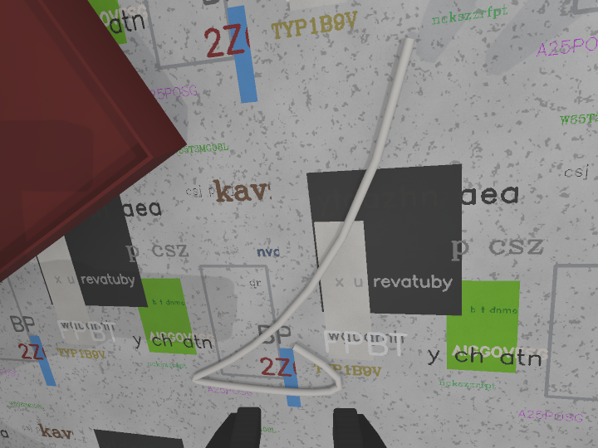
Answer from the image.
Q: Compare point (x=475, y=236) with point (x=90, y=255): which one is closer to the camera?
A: Point (x=475, y=236) is nearer.
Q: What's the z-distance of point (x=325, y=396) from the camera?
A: I'd say 316 millimeters.
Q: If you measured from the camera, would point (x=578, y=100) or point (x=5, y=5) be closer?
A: Point (x=578, y=100), by the look of it.
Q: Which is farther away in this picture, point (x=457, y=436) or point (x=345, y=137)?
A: Looks like point (x=457, y=436).
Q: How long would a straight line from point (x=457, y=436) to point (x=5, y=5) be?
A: 390 millimeters
